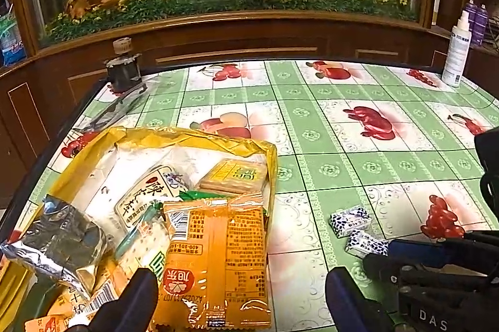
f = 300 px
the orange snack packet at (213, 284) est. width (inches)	2.3
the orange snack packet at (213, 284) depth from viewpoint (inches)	6.3
